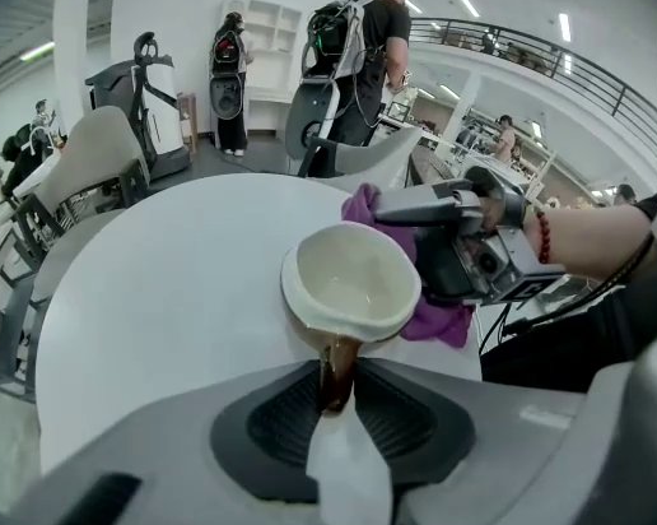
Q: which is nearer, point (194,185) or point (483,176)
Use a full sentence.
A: Point (194,185) and point (483,176) differ in depth, and the closer of them is point (483,176).
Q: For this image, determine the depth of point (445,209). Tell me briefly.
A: Point (445,209) is at a depth of 14.7 cm.
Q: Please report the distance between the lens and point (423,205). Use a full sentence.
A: The distance between the camera and point (423,205) comes out to 15.1 cm.
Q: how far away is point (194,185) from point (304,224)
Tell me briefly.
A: The 3D distance between point (304,224) and point (194,185) comes to 19.3 cm.
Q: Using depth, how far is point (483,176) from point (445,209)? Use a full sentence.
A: In the real scene, point (483,176) and point (445,209) are separated by 6.7 cm, point to point.
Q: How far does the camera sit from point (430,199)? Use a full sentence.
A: The estimated depth of point (430,199) from the camera is 15.0 cm.
